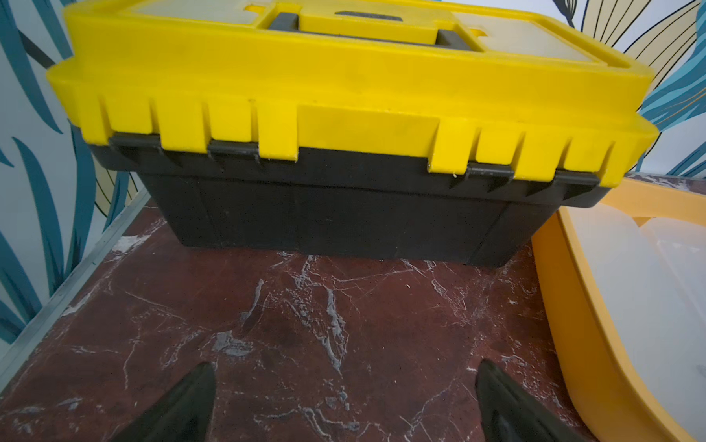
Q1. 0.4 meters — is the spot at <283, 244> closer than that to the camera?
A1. Yes

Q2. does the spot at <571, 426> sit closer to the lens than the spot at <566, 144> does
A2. No

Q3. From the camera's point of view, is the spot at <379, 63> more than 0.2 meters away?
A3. No

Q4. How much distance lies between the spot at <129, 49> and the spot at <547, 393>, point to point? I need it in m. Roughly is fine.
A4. Approximately 0.35 meters.

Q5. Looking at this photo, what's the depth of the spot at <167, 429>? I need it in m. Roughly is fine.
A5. Depth: 0.07 meters.

